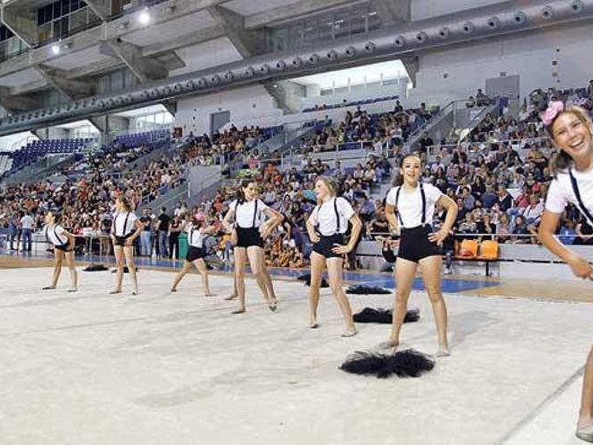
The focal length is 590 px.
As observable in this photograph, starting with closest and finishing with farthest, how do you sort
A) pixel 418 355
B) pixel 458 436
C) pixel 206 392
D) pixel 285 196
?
pixel 458 436, pixel 206 392, pixel 418 355, pixel 285 196

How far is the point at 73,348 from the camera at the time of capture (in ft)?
17.0

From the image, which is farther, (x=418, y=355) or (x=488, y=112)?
(x=488, y=112)

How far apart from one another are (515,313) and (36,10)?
37365 millimetres

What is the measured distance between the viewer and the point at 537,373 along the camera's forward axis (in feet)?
14.3

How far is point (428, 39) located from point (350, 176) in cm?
662

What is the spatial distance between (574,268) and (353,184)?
47.6 feet

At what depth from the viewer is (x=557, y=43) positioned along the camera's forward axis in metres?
20.6

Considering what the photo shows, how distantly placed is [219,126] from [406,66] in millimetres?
11386

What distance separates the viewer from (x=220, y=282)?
38.6ft

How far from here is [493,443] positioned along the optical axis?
9.51ft

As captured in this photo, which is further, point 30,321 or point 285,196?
point 285,196

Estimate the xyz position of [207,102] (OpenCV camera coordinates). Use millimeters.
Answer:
(-4905, -6556, 32151)

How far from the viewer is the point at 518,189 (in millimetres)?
15076

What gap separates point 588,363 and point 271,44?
86.5 feet

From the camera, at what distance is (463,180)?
15.5 metres

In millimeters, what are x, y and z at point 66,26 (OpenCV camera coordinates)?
(-13767, -11746, 35082)

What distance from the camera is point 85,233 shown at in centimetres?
2167

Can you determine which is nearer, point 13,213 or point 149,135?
point 13,213

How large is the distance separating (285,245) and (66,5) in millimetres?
27203

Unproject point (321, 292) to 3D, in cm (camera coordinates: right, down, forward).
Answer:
(41, 116, 974)

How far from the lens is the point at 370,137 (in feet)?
71.2

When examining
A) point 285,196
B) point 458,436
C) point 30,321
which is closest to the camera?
point 458,436
